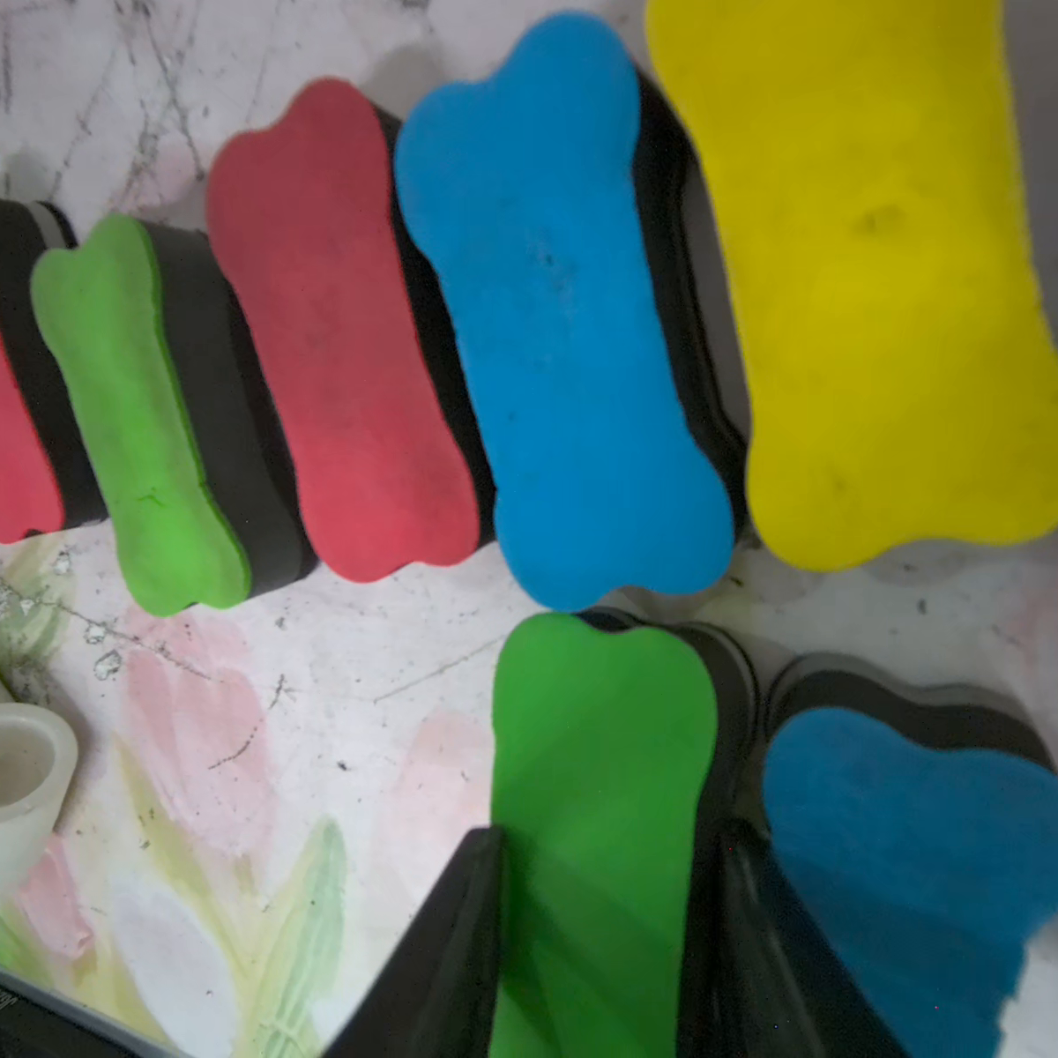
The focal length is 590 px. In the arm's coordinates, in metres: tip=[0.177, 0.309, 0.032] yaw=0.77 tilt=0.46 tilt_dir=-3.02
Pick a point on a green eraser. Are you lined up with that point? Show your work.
Green eraser: at (602, 713)
Where the gripper would land: (604, 855)
Error right in the picture ≈ 0.000 m
Error up in the picture ≈ 0.025 m
Picture right, in the arm's axes = (cos(yaw), sin(yaw)) = (cos(0.77), sin(0.77)) = (0.718, 0.696)
Picture up, in the arm's axes = (-sin(yaw), cos(yaw)) = (-0.696, 0.718)
Move = error right · picture right + error up · picture up = 0.000 · (0.718, 0.696) + 0.025 · (-0.696, 0.718) = (-0.017, 0.018) m
Goal = tip + move = (0.177, 0.309) + (-0.017, 0.018) = (0.160, 0.327) m
Length of the move = √((-0.017)² + 0.018²) = 0.025 m
Lined up (within 0.02 m)? 0.025 ≥ 0.02, so no
